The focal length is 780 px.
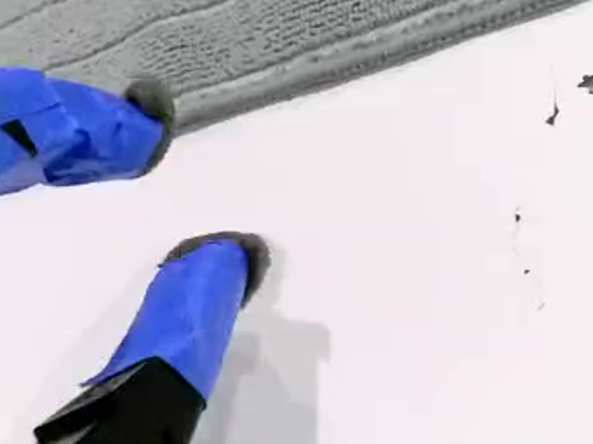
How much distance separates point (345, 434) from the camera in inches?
5.30

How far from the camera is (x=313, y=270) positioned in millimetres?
147

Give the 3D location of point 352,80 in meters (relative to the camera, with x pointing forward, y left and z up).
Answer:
(0.155, -0.011, 0.028)

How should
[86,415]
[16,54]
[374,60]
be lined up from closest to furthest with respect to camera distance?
[86,415] < [374,60] < [16,54]

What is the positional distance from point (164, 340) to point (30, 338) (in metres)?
0.084

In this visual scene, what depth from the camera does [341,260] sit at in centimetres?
14.4

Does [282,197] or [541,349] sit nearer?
[541,349]

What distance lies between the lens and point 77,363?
171 mm

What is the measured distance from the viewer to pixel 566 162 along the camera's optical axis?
127 millimetres

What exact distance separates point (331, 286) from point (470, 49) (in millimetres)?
51

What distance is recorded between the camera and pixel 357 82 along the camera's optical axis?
15.4cm

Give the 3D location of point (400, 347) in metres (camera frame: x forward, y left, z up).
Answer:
(0.133, -0.017, -0.021)

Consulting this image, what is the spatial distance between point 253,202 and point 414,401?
5.2 centimetres

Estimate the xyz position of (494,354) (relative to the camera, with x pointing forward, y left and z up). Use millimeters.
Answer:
(125, -31, -21)

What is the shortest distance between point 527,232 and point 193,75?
0.282ft

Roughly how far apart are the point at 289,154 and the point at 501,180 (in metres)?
0.045

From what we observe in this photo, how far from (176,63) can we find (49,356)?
7.1 centimetres

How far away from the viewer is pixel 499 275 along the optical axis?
128 mm

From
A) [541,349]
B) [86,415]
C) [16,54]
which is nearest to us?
[86,415]

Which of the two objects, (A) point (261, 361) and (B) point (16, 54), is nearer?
(A) point (261, 361)

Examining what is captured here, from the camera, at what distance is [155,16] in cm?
18.9

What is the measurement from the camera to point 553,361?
0.120 metres

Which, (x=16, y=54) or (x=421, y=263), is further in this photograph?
(x=16, y=54)
